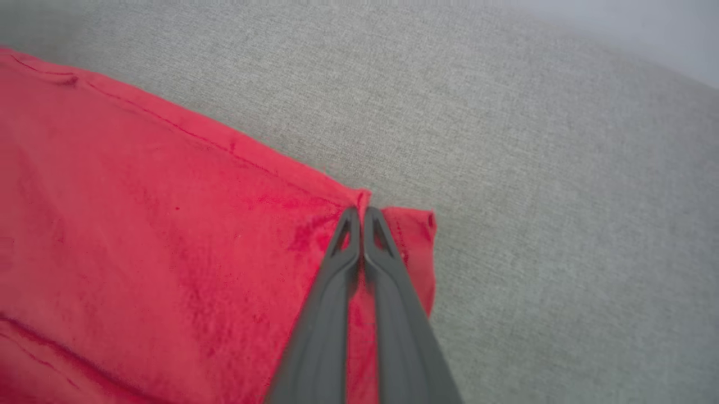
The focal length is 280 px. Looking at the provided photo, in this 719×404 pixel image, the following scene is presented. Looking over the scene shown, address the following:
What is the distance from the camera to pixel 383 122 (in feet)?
0.58

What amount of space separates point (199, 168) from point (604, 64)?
0.30 metres

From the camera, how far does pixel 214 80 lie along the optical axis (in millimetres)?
184

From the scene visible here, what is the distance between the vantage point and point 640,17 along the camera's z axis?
0.29 meters

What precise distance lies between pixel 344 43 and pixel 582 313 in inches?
8.94

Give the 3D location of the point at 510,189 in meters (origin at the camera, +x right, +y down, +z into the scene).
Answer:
(0.093, -0.006, 0.165)

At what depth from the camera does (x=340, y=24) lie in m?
0.20

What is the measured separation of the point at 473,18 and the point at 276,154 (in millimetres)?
190

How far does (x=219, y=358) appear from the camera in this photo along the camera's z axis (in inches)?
5.46

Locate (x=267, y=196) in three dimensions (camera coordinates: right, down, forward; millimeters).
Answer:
(-52, -2, 158)

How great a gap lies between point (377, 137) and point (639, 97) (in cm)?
20.2

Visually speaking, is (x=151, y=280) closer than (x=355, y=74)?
Yes

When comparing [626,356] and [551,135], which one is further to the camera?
[551,135]

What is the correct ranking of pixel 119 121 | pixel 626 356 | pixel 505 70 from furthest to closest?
pixel 505 70 > pixel 119 121 > pixel 626 356

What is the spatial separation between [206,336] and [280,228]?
6.8cm

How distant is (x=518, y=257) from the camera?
15.4 cm

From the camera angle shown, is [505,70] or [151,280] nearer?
[151,280]

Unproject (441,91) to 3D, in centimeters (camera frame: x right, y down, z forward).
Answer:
(5.7, -7.3, 18.5)

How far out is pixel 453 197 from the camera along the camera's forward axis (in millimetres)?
163

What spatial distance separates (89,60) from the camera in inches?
7.52

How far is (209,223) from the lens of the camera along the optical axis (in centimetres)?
15.6

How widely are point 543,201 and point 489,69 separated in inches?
3.94

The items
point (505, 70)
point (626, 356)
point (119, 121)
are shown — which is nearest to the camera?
point (626, 356)
